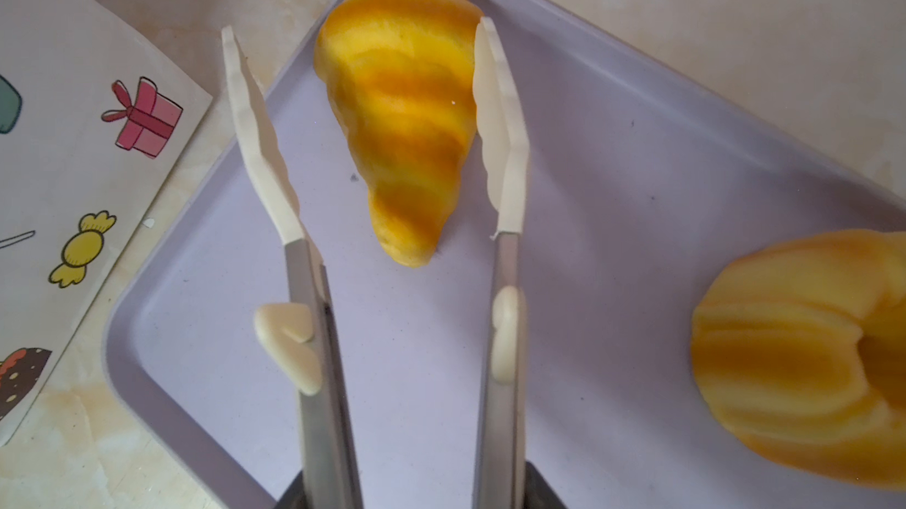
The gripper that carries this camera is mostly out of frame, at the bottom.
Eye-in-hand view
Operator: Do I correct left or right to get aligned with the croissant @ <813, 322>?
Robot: right
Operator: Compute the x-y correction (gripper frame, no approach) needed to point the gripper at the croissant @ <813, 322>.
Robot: right 13.3 cm, up 2.2 cm
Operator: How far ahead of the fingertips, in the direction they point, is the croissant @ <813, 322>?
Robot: 4.3 cm
